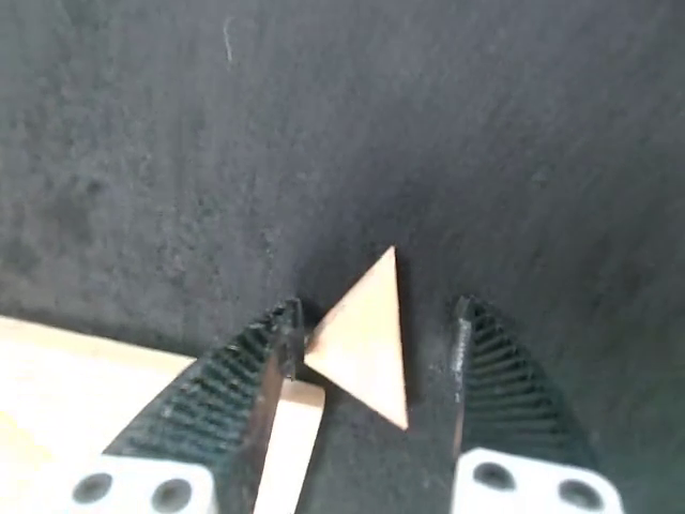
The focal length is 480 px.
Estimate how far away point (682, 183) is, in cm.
10.5
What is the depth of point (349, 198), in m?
0.111
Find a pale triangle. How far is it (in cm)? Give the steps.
Pixel: (369, 337)
Opposite edges: (307, 345), (400, 338)
Size in the image = sqrt((400 - 307)^2 + (345 - 338)^2) = 93 px
True size ≈ 2.3 cm
Distance = focal length * true size / size in the image = 480 * 2.3 / 93 = 11.9 cm
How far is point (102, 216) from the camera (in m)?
0.117
